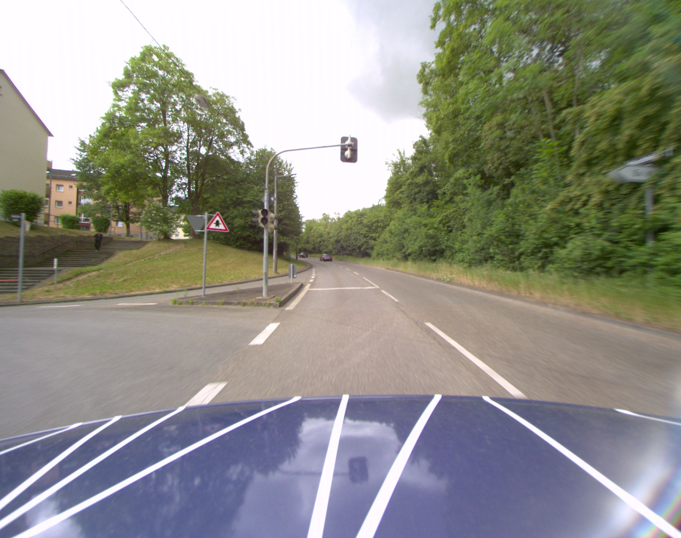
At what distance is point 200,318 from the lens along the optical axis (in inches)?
314

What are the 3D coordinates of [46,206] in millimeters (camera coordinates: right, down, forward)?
(-20692, -4403, 19337)

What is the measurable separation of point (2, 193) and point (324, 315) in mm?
31213

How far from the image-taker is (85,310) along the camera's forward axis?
9819mm

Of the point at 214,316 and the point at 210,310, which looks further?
the point at 210,310

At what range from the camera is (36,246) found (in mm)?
18100

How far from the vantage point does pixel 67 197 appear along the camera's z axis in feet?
154

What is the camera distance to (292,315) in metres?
7.79

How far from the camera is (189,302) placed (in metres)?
10.2

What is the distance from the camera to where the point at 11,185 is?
913 inches

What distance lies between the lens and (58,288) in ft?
46.6

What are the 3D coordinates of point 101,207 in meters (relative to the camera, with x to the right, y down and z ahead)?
(-36.83, -9.51, 42.12)

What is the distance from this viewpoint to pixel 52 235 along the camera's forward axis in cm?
2015

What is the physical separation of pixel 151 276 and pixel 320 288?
11411 mm

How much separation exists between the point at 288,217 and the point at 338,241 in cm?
2636

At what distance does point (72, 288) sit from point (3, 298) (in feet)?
7.39

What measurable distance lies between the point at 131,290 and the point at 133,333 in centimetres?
1053

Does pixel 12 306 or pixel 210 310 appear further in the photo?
pixel 12 306

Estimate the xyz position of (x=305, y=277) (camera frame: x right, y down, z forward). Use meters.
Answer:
(-2.81, 0.67, 21.33)

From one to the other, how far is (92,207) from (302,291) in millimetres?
44621

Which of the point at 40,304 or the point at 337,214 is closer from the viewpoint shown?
the point at 40,304

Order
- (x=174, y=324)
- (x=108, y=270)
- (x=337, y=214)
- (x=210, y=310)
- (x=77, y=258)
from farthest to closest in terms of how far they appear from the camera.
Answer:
(x=337, y=214)
(x=77, y=258)
(x=108, y=270)
(x=210, y=310)
(x=174, y=324)

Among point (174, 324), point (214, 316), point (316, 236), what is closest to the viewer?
point (174, 324)
